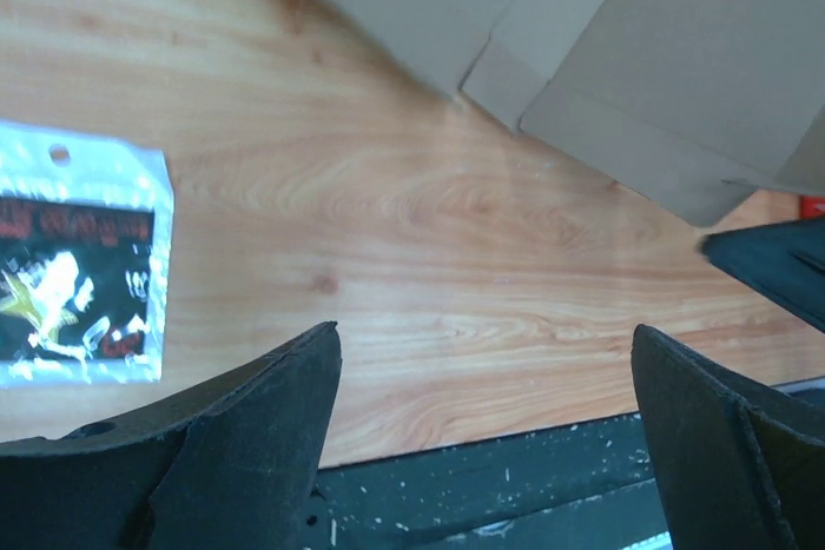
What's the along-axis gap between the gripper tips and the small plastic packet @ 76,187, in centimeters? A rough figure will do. About 11 centimeters along the axis.
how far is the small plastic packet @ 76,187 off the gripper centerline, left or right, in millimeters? Something like 206 millimeters left.
